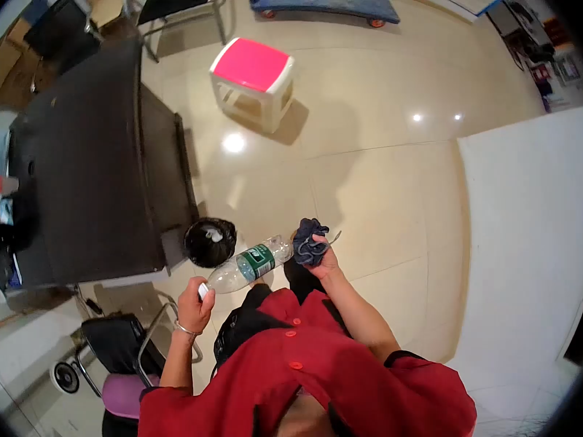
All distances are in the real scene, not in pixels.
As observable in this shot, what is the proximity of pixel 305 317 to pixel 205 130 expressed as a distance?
1.14m

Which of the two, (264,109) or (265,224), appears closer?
(264,109)

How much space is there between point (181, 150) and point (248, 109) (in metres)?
0.45

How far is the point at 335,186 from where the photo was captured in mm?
1314

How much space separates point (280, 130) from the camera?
3.998 ft

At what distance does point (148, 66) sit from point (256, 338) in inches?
70.22

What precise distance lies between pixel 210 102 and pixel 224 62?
0.42 meters

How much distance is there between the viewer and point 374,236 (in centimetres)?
133.2

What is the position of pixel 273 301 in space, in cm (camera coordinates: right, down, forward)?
(-4.6, 22.7, 58.1)

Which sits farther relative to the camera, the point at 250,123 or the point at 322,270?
the point at 250,123

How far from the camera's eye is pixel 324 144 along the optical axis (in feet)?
4.15

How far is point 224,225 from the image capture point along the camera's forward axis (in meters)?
1.06

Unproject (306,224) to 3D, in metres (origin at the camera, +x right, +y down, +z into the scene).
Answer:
(0.033, 0.013, 0.492)

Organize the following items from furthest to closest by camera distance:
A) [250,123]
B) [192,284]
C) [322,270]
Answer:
[250,123]
[322,270]
[192,284]

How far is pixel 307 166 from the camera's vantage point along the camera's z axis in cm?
128.8

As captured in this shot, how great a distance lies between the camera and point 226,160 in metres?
1.23

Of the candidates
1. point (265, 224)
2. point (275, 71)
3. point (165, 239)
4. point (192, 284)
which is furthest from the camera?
point (265, 224)

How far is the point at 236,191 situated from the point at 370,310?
104.6cm

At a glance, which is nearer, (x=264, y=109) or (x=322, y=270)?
(x=322, y=270)

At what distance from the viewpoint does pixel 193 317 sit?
348 millimetres

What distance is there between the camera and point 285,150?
49.44 inches

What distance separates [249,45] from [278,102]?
30.2 cm

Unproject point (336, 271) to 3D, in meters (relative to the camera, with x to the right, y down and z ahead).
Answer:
(0.103, 0.120, 0.496)
